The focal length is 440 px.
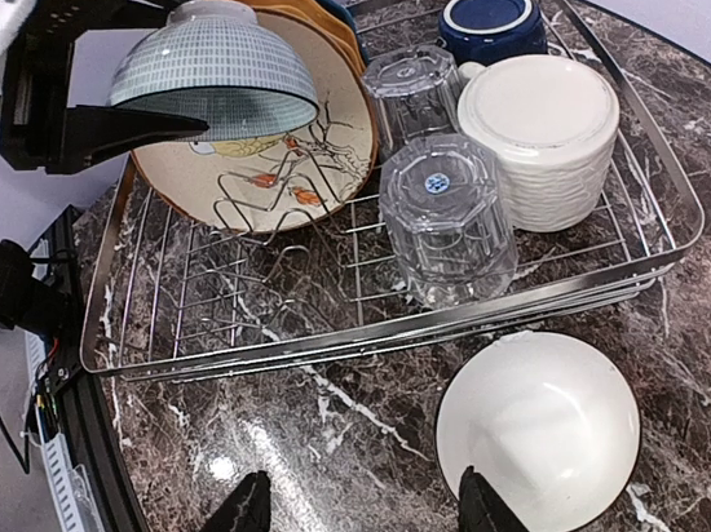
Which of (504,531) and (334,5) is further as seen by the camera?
(334,5)

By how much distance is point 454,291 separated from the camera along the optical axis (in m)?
0.255

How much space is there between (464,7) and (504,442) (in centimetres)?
31.6

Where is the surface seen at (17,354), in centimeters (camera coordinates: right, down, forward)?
(-47.2, 12.1, 48.6)

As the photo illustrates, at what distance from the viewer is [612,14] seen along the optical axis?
0.402 meters

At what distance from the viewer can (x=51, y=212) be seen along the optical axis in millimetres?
589

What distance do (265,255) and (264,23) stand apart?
8.23 inches

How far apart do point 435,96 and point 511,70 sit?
0.054 m

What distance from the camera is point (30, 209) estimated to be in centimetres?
56.5

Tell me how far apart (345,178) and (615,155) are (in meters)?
0.230

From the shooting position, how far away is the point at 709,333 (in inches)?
9.36

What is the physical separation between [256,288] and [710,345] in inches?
14.49

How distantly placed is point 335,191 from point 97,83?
41.7 cm

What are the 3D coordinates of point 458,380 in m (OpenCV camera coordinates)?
(0.056, 0.063, 0.233)

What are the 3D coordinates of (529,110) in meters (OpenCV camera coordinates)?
(0.102, -0.092, 0.237)

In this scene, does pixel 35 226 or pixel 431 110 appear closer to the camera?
pixel 431 110

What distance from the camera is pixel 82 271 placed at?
50.5cm

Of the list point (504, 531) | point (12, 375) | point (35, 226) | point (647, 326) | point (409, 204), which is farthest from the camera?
point (35, 226)

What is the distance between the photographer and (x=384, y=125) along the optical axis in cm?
29.7

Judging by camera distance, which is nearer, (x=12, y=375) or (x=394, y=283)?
(x=394, y=283)

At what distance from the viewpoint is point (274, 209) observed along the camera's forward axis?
376 millimetres

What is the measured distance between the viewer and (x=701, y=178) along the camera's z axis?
28.6 centimetres

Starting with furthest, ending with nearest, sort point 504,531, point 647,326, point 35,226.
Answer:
point 35,226
point 647,326
point 504,531
